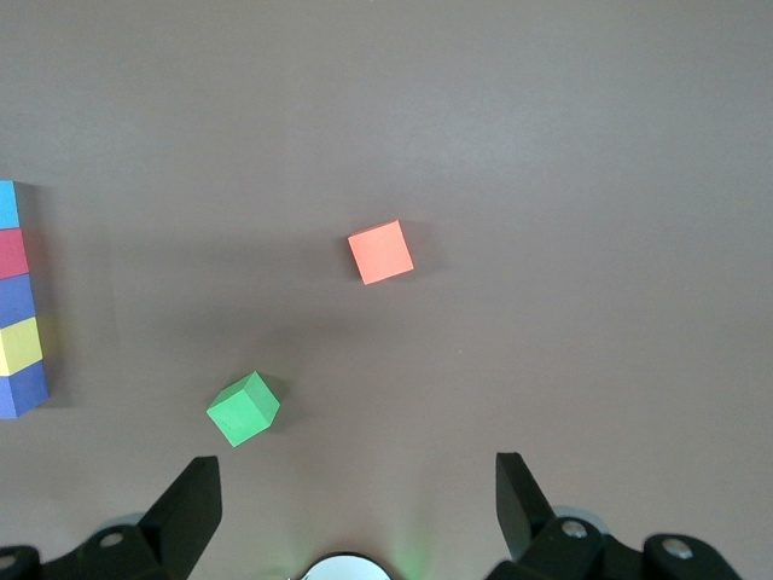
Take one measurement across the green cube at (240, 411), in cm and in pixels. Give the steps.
Actual size ≈ 8.0 cm
Endpoints: (219, 426), (271, 391)
Apparent size = sqrt((271 - 219)^2 + (426 - 391)^2) = 63 px
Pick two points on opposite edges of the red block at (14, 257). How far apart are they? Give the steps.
Actual size ≈ 6.0 cm
Endpoints: (14, 228), (14, 276)
Apparent size = 276 - 228 = 48 px
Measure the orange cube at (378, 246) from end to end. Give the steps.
Actual size ≈ 6.3 cm
Endpoints: (372, 227), (389, 277)
Apparent size = sqrt((389 - 372)^2 + (277 - 227)^2) = 53 px
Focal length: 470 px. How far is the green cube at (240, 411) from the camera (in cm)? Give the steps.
Depth = focal length * actual size / apparent size = 470 * 8.0 / 63 = 59.7 cm
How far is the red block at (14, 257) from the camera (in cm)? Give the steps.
Depth = focal length * actual size / apparent size = 470 * 6.0 / 48 = 58.8 cm
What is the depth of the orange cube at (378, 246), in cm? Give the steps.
Depth = focal length * actual size / apparent size = 470 * 6.3 / 53 = 55.9 cm
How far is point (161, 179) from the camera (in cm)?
59.0
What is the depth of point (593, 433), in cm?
67.0
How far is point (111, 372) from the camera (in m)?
0.651
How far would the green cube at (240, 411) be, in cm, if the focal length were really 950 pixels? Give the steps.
Depth = focal length * actual size / apparent size = 950 * 8.0 / 63 = 120.6 cm
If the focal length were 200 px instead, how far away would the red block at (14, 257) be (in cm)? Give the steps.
Depth = focal length * actual size / apparent size = 200 * 6.0 / 48 = 25.0 cm
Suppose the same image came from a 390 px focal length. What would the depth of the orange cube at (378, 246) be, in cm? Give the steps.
Depth = focal length * actual size / apparent size = 390 * 6.3 / 53 = 46.4 cm
